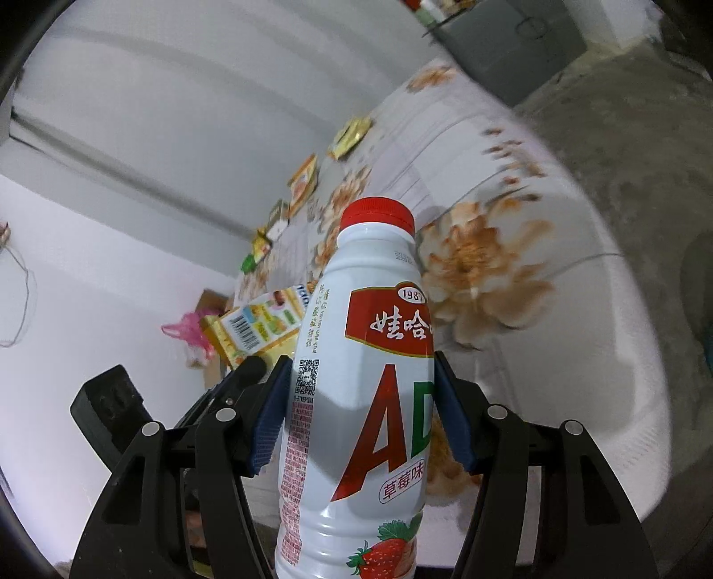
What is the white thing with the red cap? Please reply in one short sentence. It is a plastic bottle of strawberry-flavoured drink.
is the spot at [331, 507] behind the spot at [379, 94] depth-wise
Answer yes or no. no
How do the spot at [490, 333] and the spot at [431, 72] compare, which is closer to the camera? the spot at [490, 333]
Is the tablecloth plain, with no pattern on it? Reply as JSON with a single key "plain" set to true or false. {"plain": false}
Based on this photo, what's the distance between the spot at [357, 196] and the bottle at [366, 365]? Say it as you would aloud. twenty-nine centimetres
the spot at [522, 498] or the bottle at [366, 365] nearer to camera the spot at [522, 498]
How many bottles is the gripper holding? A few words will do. Just one bottle.
